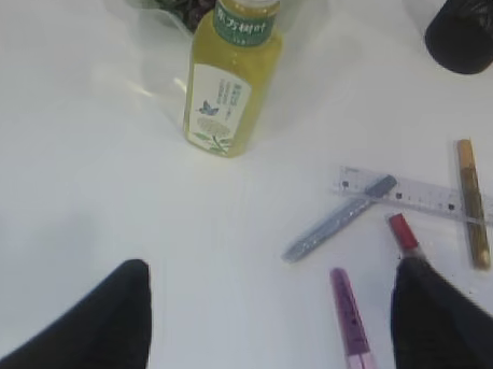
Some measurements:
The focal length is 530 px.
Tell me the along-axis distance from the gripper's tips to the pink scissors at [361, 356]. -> 22.9 centimetres
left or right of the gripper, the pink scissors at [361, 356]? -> right
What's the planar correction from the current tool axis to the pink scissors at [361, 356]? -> right: 7.2 centimetres, down: 22.2 centimetres
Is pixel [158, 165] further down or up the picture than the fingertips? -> up
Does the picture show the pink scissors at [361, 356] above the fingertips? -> no
